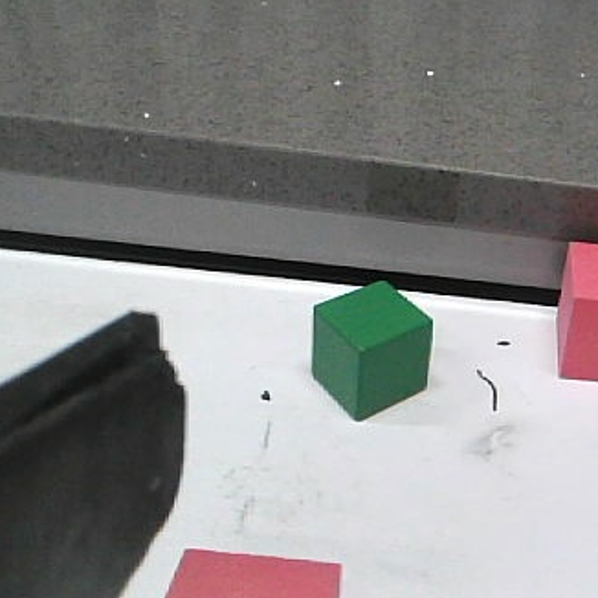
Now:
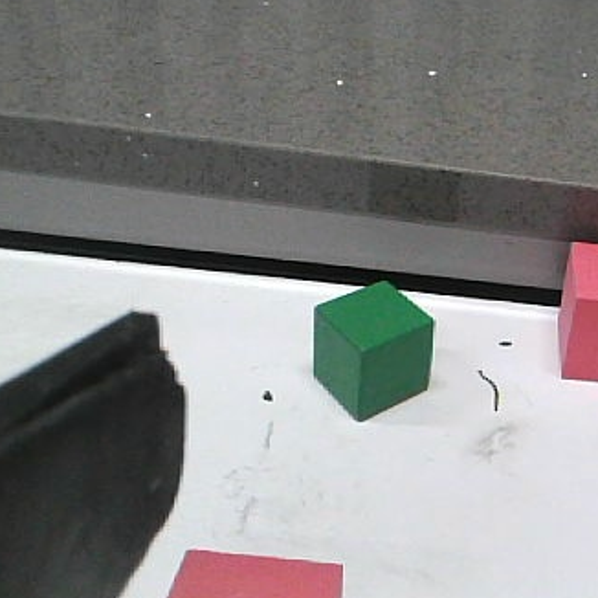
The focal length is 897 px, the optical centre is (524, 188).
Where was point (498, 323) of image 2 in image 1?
[496, 323]
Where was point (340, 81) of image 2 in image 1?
[338, 81]
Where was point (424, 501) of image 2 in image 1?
[423, 501]
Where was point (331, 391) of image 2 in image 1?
[329, 391]
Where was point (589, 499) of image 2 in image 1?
[588, 499]
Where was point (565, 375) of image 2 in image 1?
[564, 374]
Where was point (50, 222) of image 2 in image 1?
[48, 223]
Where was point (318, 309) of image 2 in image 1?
[316, 308]
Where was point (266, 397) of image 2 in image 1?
[265, 396]
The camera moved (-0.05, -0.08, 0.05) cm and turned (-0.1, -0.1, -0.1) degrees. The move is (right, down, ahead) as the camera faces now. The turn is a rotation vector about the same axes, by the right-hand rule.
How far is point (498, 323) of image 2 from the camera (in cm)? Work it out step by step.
In image 1: (496, 323)
Lens distortion: small
With the camera's turn undone = (496, 323) rotated by (0.1, 0.1, 0.1) degrees = (497, 321)
Disparity in y = 321 - 323 = -2 px, too small to triangulate
Depth: about 58.0 cm
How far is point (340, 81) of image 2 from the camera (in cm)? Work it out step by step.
In image 1: (338, 81)
Lens distortion: small
With the camera's turn undone = (338, 81) rotated by (0.1, 0.1, 0.1) degrees = (340, 79)
Disparity in y = 79 - 81 = -2 px, too small to triangulate
Depth: about 64.8 cm
